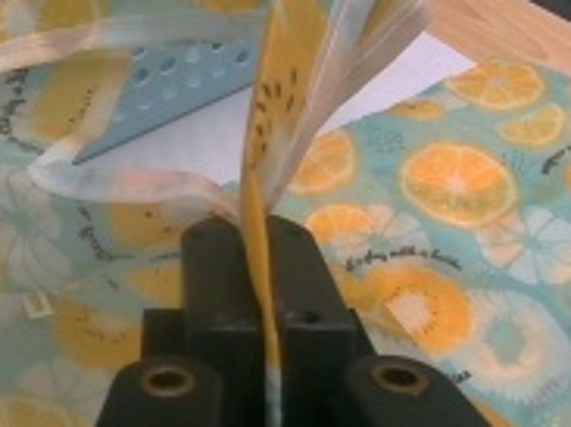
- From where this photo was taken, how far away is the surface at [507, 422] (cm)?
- 25 cm.
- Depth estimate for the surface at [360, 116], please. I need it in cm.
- 36 cm.
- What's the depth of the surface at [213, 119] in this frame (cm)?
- 36 cm.
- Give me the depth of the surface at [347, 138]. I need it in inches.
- 13 in.
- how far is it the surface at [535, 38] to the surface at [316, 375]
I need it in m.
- 0.41 m.
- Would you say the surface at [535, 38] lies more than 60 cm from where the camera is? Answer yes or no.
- No.
